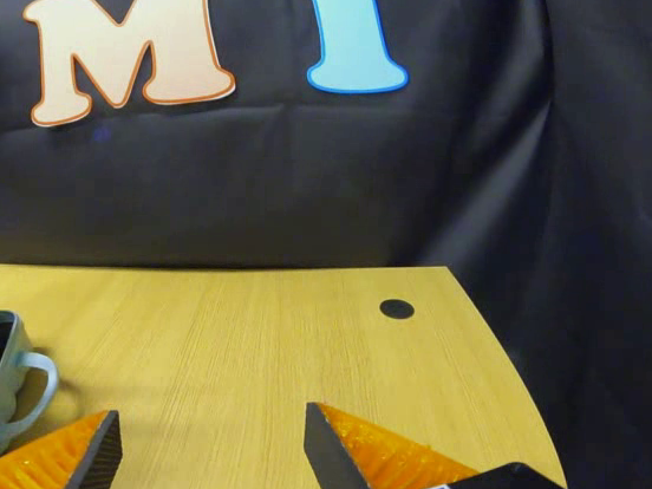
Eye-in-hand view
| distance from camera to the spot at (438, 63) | 56.5 centimeters |
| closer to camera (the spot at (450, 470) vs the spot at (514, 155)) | the spot at (450, 470) |
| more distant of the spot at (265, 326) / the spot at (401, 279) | the spot at (401, 279) |
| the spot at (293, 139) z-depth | 58.7 centimeters |
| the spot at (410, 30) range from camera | 53.5 centimeters |
